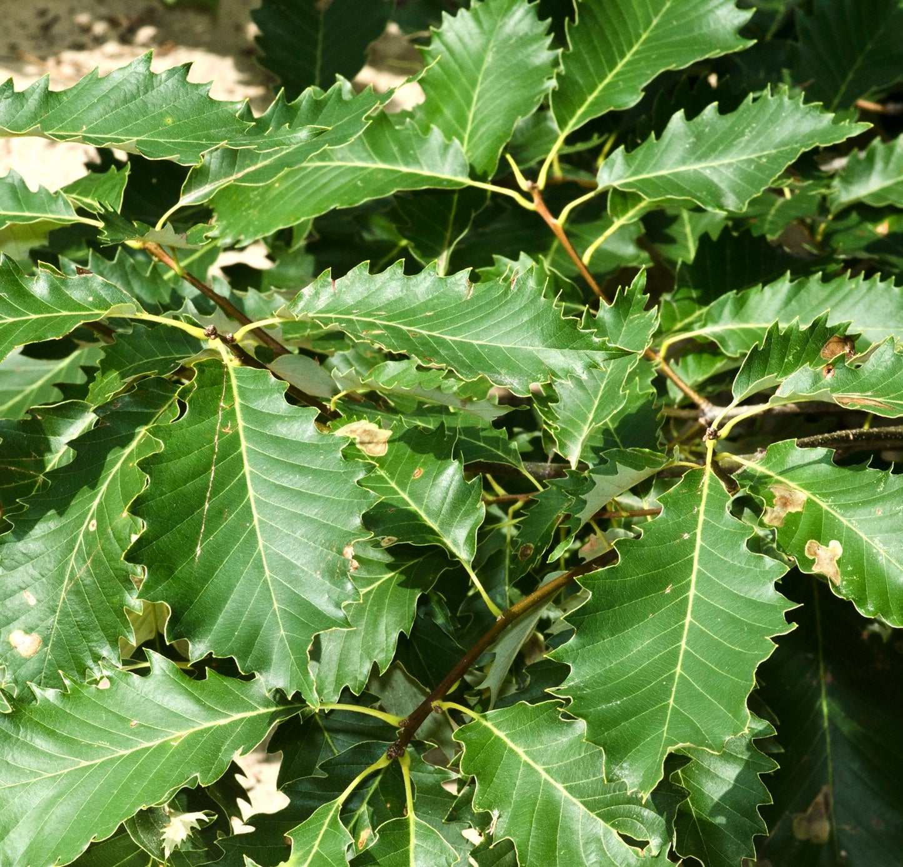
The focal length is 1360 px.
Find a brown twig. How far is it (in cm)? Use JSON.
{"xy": [488, 641], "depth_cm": 49.7}
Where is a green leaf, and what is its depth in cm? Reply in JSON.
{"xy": [249, 526], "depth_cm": 44.9}
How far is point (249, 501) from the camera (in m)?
0.452
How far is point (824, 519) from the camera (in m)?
0.466
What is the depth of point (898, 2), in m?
0.738
